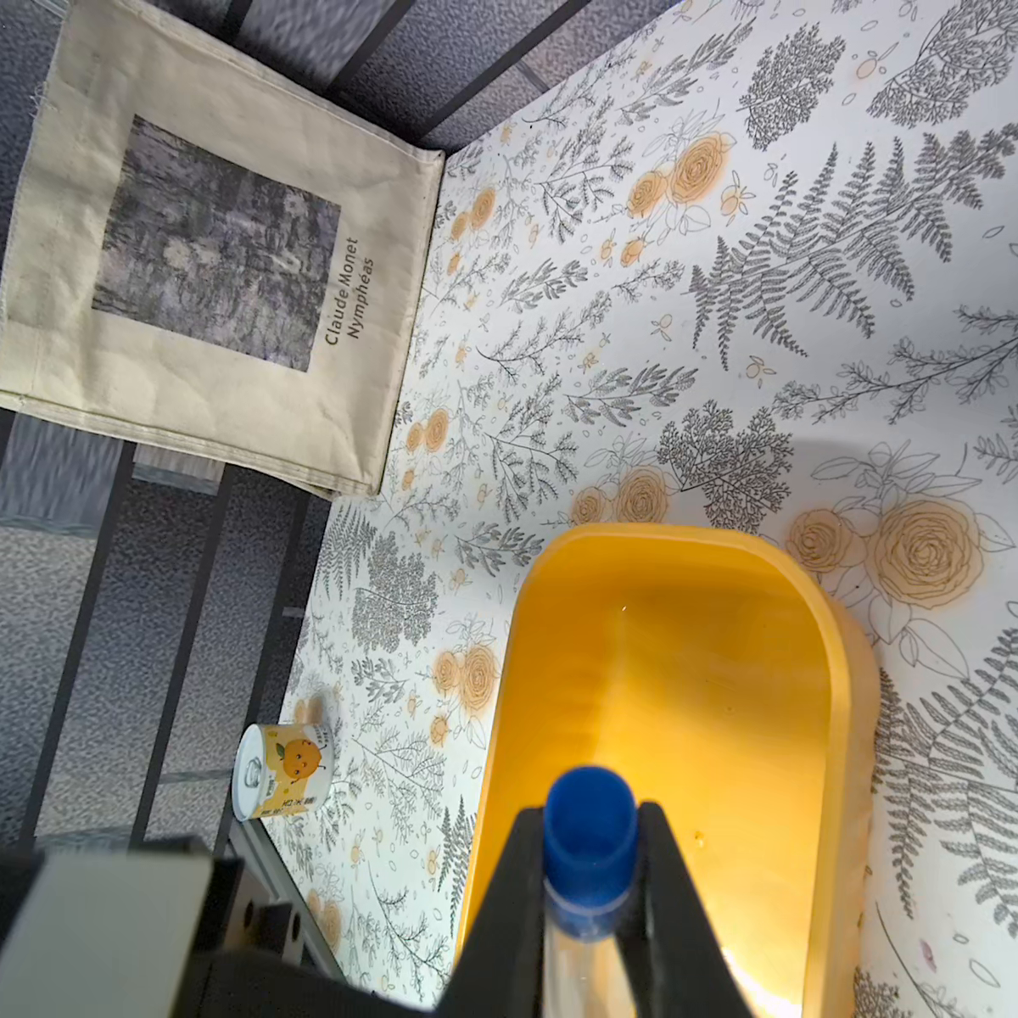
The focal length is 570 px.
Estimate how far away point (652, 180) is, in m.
0.373
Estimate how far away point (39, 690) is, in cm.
55.3
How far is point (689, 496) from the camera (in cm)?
30.3
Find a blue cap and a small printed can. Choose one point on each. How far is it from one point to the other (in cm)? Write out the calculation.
Blue cap: pixel (587, 803), depth ≈ 8.4 cm
Small printed can: pixel (288, 754), depth ≈ 50.3 cm
Gap across the image ≈ 30.5 cm
Depth gap = 50.3 − 8.4 = 41.9 cm
Distance = √(gap across the image² + depth gap²) = √(30.5² + 41.9²) = 51.8 cm
